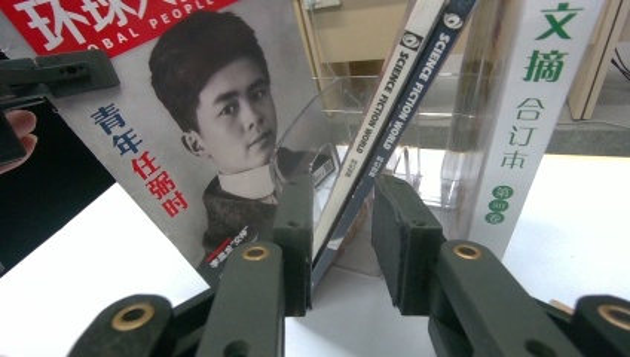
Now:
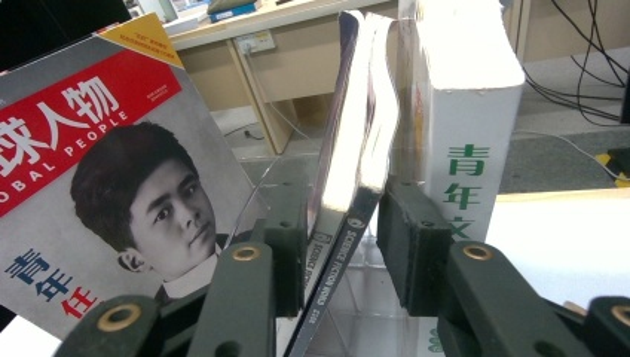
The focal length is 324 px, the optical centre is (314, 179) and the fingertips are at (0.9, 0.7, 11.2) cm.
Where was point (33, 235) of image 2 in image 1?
[115, 92]
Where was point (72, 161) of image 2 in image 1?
[154, 33]
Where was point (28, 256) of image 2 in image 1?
[110, 109]
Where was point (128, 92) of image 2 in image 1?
out of view
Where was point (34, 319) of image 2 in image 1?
[109, 166]
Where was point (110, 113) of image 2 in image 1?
out of view
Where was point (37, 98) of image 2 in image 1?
out of view
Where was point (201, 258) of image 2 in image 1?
[257, 163]
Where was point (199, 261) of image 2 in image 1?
[255, 165]
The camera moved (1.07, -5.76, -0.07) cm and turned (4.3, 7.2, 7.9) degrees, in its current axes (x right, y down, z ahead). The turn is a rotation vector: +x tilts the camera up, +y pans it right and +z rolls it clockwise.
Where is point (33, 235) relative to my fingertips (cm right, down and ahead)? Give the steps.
Match in image 1: (115, 92)
Lens distortion: small
Without the rotation = (115, 92) rotated by (-4.3, -7.2, -7.9) degrees = (48, 144)
Parallax in y = 144 - 235 = -91 px
Pixels from centre = 144 - 179 = -35 px
Depth = (focal length × move down - pixels from centre × move ahead) / parallax = (324 × (-5.76) - (-35) × (-0.07)) / (-91) = (-1866.24 - 2.45) / (-91) = -1868.69 / (-91) = 20.5 cm
Right of the camera ≈ -18.0 cm
Down from the camera ≈ 3.6 cm
Offset = (right, down, depth) - fingertips = (-18.0, 3.6, 20.5) - (0.9, 0.7, 11.2) = (-18.9, 2.9, 9.3) cm
Between the fingers? no
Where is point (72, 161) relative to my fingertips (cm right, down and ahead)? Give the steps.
Match in image 1: (154, 33)
Lens distortion: small
Without the rotation = (154, 33) rotated by (-4.3, -7.2, -7.9) degrees = (87, 78)
Parallax in y = 78 - 161 = -83 px
Pixels from centre = 78 - 179 = -101 px
Depth = (focal length × move down - pixels from centre × move ahead) / parallax = (324 × (-5.76) - (-101) × (-0.07)) / (-83) = (-1866.24 - 7.07) / (-83) = -1873.31 / (-83) = 22.6 cm
Right of the camera ≈ -17.1 cm
Down from the camera ≈ -1.3 cm
Offset = (right, down, depth) - fingertips = (-17.1, -1.3, 22.6) - (0.9, 0.7, 11.2) = (-18.0, -2.0, 11.4) cm
Between the fingers? no
